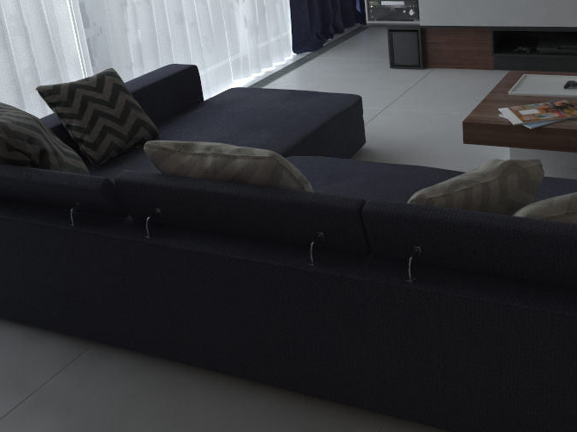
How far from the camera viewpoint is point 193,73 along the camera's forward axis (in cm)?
396

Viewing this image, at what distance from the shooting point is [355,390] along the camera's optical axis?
2110 millimetres

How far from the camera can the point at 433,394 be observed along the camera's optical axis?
1.98 metres

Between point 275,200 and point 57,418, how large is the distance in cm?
92

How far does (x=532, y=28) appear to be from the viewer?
15.4ft

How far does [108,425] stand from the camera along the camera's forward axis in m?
2.27

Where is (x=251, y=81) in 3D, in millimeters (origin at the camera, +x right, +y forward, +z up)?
(-268, 5425, 963)

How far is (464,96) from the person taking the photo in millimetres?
4564

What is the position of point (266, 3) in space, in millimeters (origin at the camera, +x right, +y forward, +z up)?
(-173, 5593, 1586)

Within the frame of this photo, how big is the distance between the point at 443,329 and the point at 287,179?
1.97ft

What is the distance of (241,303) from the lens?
7.18 ft

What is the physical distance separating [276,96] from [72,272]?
1744 mm

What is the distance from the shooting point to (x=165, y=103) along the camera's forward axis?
12.5 feet

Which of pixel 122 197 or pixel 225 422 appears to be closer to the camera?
pixel 225 422

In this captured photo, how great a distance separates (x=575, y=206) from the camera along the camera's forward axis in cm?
182

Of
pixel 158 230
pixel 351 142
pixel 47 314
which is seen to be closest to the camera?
pixel 158 230

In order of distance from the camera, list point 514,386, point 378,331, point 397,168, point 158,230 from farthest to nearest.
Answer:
point 397,168 > point 158,230 > point 378,331 > point 514,386

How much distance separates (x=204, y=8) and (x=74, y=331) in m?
2.85

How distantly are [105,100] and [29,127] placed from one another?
0.71 m

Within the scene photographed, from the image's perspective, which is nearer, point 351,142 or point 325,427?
point 325,427

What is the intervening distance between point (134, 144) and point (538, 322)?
2.11m

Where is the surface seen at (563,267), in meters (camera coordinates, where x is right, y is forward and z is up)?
(0.63, 1.74, -0.12)
